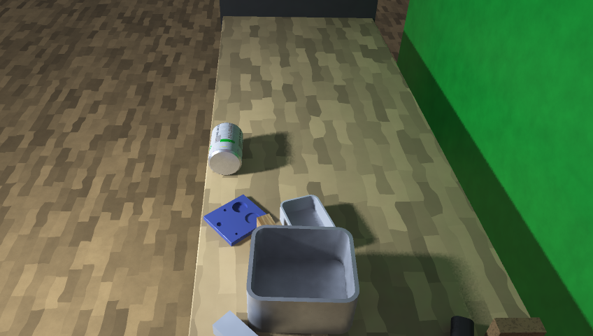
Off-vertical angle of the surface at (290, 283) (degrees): 90
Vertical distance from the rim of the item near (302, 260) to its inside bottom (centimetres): 8.1
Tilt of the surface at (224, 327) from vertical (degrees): 90
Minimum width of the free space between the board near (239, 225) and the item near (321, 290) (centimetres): 5.7
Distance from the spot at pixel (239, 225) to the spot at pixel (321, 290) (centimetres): 21.4
